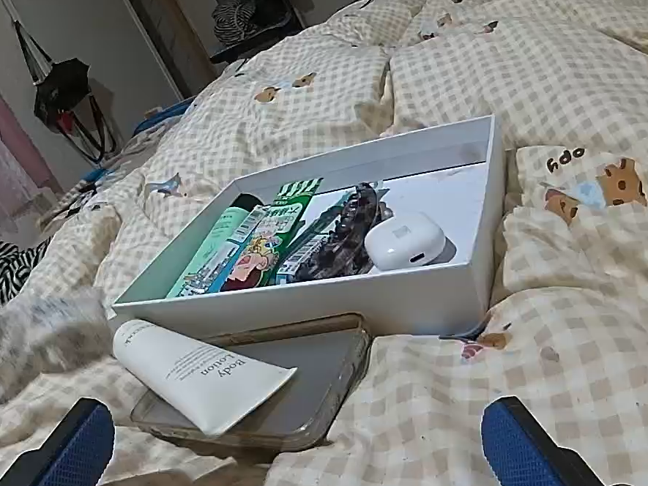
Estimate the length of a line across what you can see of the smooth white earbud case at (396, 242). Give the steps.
Physical size ≈ 4.7 cm
Opposite edges: (365, 247), (445, 236)
Size in pixels = sqrt((445 - 365)^2 + (247 - 236)^2) = 81 px
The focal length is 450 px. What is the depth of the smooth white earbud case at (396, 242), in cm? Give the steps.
Distance = focal length * physical size / size in pixels = 450 * 4.7 / 81 = 26.1 cm
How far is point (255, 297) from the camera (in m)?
0.24
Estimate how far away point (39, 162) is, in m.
1.71
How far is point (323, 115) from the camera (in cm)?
45.8
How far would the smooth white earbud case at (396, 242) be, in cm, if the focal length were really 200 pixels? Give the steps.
Distance = focal length * physical size / size in pixels = 200 * 4.7 / 81 = 11.6 cm
